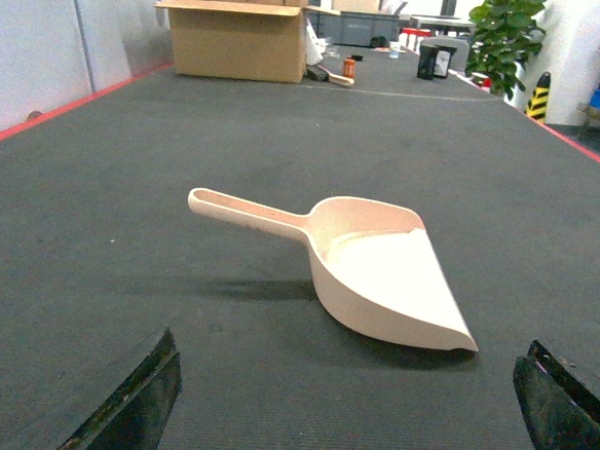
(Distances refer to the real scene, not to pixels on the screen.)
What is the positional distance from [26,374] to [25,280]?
0.481 feet

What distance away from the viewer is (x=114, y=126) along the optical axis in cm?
101.6

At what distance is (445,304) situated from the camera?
420 millimetres

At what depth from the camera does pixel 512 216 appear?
0.629 meters

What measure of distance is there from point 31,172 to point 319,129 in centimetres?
62.7

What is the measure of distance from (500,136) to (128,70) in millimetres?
1198

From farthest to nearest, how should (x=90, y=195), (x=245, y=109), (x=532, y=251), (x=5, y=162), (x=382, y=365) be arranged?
(x=245, y=109), (x=5, y=162), (x=90, y=195), (x=532, y=251), (x=382, y=365)

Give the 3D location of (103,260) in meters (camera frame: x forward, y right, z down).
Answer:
(0.491, -0.229, 0.042)

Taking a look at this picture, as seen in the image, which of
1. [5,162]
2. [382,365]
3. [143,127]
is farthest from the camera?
[143,127]

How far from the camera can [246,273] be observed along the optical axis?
0.476 m

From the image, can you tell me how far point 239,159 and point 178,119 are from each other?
0.350m

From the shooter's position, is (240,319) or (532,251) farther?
(532,251)

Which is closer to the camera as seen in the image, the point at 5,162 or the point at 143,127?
the point at 5,162

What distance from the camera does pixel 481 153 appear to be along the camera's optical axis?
907 millimetres

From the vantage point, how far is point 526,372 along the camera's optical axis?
0.095 m

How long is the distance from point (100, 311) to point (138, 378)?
371 millimetres

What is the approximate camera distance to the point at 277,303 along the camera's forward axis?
0.430 meters

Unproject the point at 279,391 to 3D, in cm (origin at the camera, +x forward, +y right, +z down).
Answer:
(33.3, -1.6, 13.7)

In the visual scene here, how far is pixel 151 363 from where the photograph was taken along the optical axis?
87 mm

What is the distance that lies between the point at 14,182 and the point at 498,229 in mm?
765

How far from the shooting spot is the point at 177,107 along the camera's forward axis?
1226 millimetres

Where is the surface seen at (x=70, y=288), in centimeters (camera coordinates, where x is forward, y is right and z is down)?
(44.4, -24.2, 6.7)

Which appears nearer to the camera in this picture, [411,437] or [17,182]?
[411,437]
